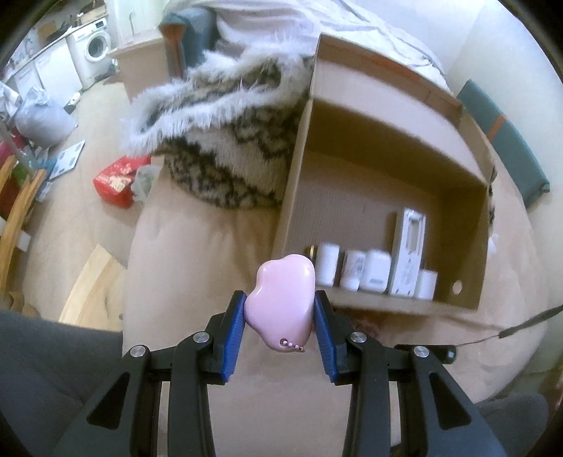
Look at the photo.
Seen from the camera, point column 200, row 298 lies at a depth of 23 cm.
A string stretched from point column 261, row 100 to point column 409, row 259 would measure 28 cm.
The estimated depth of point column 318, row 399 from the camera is 20 cm.
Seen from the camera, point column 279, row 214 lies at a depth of 28 cm.
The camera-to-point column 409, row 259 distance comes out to 26 cm.
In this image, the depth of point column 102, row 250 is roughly 53 cm.
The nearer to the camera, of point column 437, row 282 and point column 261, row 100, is point column 261, row 100.
